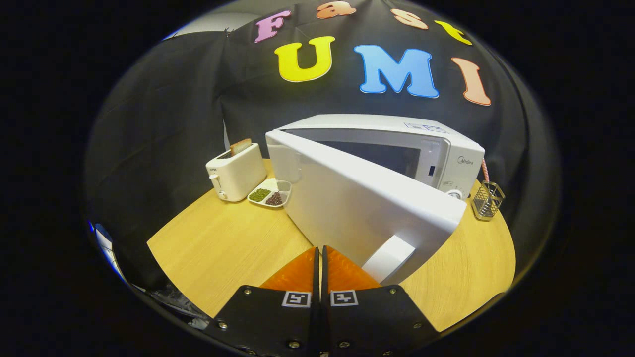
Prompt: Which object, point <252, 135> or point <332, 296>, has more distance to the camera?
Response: Point <252, 135>

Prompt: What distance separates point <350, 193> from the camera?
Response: 13.9cm

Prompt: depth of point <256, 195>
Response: 52.2cm

